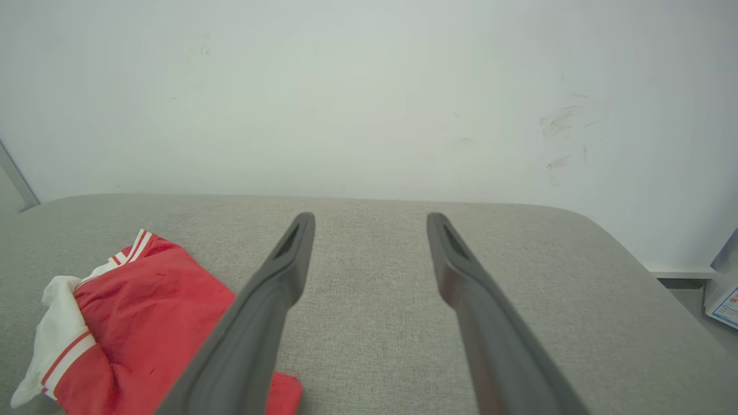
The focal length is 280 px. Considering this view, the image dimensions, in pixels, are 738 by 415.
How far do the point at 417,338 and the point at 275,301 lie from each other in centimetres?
22.9

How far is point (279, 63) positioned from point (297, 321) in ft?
1.656

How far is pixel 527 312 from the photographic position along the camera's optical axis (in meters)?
0.291

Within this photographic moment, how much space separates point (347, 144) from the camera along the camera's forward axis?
63.3cm

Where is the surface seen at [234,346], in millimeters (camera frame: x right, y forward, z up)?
(-29, 60, -31)

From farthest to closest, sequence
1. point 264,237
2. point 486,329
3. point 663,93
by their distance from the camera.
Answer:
point 663,93 → point 264,237 → point 486,329

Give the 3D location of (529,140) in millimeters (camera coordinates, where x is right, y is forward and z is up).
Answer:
(345, 593, 136)

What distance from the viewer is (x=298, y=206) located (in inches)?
19.35

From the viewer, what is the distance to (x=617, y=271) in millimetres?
349

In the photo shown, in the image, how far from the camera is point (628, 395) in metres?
0.221

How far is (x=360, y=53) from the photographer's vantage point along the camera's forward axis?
21.42 inches

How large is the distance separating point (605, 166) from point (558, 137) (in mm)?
138

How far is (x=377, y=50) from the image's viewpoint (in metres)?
0.539

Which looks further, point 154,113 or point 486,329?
point 154,113

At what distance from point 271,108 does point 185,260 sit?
390 millimetres

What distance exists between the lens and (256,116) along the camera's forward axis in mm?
620

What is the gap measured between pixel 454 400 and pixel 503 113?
1.750 feet

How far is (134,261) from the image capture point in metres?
0.303

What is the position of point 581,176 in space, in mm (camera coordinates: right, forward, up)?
(481, 620, 61)

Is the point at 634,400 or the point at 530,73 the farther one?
the point at 530,73

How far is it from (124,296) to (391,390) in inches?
10.12

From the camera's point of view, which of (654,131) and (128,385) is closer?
(128,385)

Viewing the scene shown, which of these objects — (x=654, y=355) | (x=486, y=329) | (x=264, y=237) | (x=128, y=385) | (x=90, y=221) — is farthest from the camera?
(x=90, y=221)
